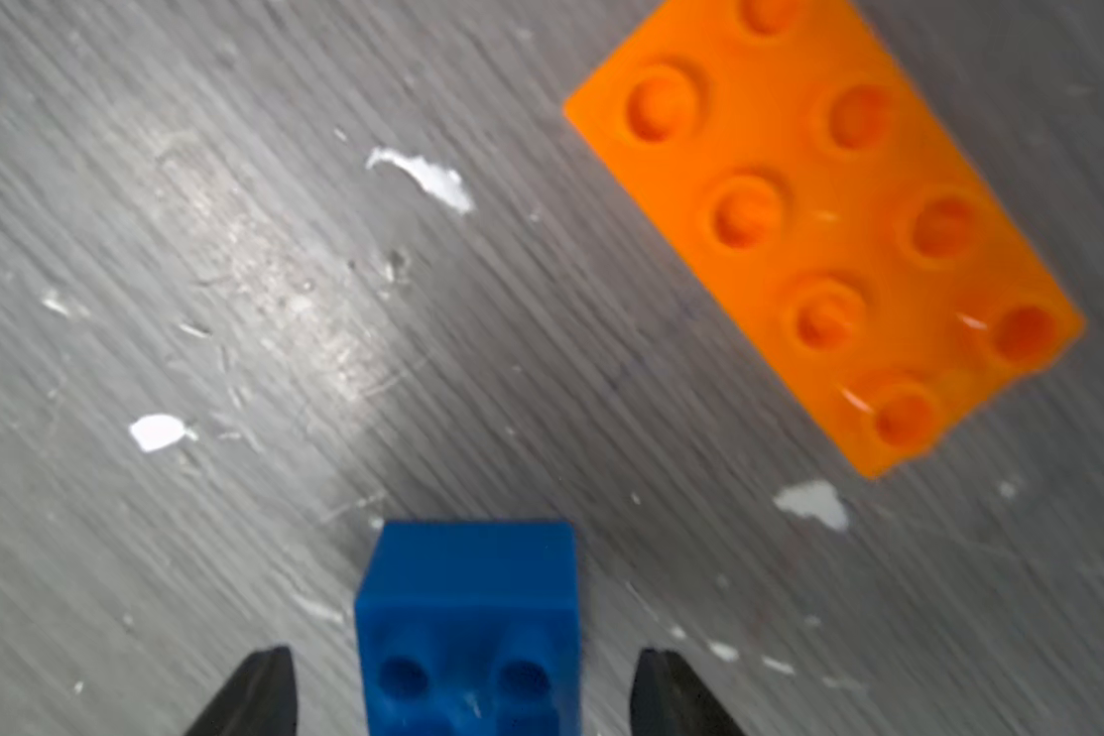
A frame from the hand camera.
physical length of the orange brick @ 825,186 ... 5.9 cm.
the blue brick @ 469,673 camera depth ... 9.1 cm.
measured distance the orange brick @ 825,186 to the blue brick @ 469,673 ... 7.4 cm.
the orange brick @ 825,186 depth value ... 7.8 cm.
